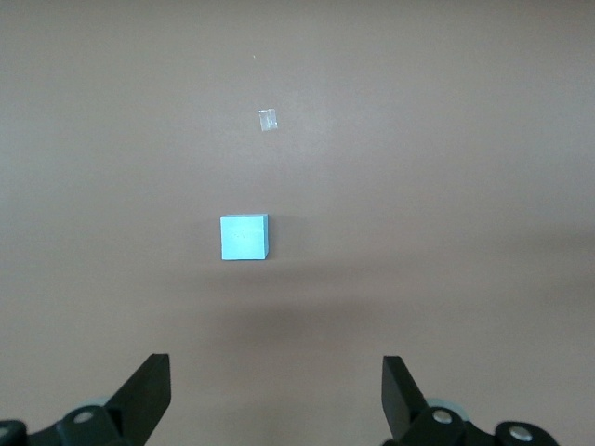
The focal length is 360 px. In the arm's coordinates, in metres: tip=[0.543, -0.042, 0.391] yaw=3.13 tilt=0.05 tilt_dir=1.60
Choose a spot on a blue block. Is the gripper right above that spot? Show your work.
Blue block: at (244, 232)
Spot straight below the gripper: (293, 232)
Gap right in the picture ~ -0.067 m
Gap up in the picture ~ 0.008 m
Picture right, in the arm's axes = (cos(yaw), sin(yaw)) = (cos(3.13), sin(3.13)) = (-1.000, 0.012)
Picture up, in the arm's axes = (-sin(yaw), cos(yaw)) = (-0.012, -1.000)
Move = gap right * picture right + gap up * picture up = -0.067 * (-1.000, 0.012) + 0.008 * (-0.012, -1.000) = (0.067, -0.009) m
Goal = tip + move = (0.543, -0.042) + (0.067, -0.009) = (0.610, -0.051) m
Distance to move = sqrt(0.067**2 + (-0.009)**2) = 0.068 m
Lined up (within 0.02 m)? 0.068 >= 0.02, so no
